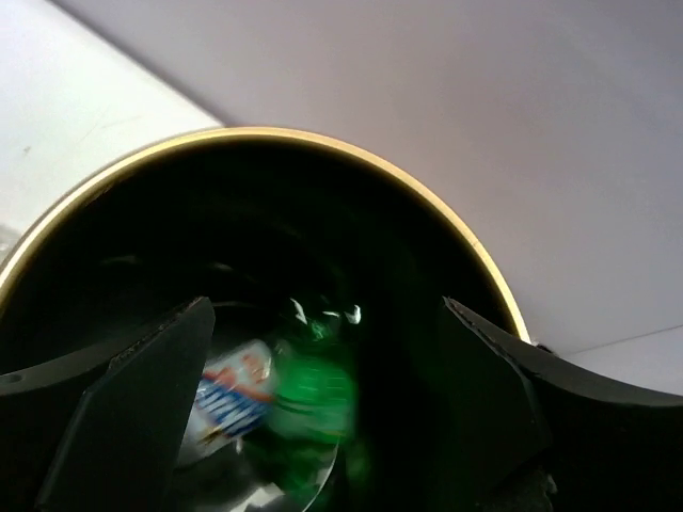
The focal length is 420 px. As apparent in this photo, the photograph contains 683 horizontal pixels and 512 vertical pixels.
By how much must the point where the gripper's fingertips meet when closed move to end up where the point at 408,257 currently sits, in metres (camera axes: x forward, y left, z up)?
(0.099, -0.046, 0.019)

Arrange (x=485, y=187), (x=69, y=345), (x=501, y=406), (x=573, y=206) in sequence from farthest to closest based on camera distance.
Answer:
1. (x=485, y=187)
2. (x=573, y=206)
3. (x=69, y=345)
4. (x=501, y=406)

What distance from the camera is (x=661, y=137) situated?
309 millimetres

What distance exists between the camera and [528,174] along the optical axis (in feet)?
1.256

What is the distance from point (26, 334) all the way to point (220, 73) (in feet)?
1.282

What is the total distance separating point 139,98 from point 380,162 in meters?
0.396

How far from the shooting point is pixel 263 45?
16.11 inches

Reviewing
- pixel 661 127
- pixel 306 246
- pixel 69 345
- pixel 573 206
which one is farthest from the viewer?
pixel 573 206

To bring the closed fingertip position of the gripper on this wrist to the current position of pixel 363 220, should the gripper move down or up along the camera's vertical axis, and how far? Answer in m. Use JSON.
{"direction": "up", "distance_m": 0.041}

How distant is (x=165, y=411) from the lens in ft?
0.365

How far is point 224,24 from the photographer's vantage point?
410 millimetres

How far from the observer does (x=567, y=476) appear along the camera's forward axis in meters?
0.067

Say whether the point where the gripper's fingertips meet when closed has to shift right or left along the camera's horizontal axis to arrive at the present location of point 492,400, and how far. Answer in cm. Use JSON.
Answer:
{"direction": "right", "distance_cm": 4.2}

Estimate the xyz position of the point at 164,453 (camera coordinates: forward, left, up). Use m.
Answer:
(0.111, 0.048, -0.051)

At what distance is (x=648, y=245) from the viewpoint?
38.0 centimetres

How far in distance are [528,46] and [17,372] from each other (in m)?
0.350

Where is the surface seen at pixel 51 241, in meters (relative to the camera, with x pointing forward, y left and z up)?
(0.148, 0.104, 0.007)

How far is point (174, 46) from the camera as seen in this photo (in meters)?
0.464

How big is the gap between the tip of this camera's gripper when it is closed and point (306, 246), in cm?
12.9

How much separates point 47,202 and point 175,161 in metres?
0.305

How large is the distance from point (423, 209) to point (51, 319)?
178 mm

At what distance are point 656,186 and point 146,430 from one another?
398 millimetres

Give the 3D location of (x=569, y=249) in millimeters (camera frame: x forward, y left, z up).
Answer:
(425, -233, 14)

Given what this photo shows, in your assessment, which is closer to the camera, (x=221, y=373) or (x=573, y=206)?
(x=221, y=373)

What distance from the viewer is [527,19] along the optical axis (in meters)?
0.292

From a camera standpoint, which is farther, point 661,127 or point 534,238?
point 534,238

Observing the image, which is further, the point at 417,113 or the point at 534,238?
the point at 534,238
